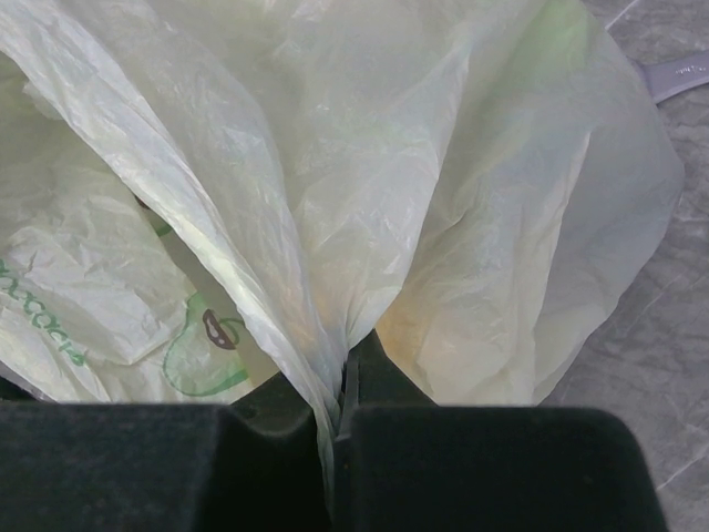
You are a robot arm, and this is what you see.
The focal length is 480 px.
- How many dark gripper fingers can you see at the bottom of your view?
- There are two dark gripper fingers in view.
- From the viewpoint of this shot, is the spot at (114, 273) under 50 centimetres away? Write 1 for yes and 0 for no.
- 1
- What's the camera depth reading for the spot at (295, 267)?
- roughly 11.1 centimetres
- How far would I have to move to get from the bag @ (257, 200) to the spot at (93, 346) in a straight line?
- roughly 12.8 centimetres
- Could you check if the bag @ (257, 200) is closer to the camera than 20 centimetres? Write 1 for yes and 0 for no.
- 1
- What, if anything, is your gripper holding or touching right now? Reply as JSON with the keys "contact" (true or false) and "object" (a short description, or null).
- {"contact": true, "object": "thin, translucent whitish plastic bag"}
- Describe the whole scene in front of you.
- Thin, pale plastic with many folds fills most of the view, gathered to a point between two dark gripper fingers at the bottom. On the left, some of the plastic has green printing on it. A grey, marble-like surface with light veins shows on the right, and a pale purple object pokes out near the top right.
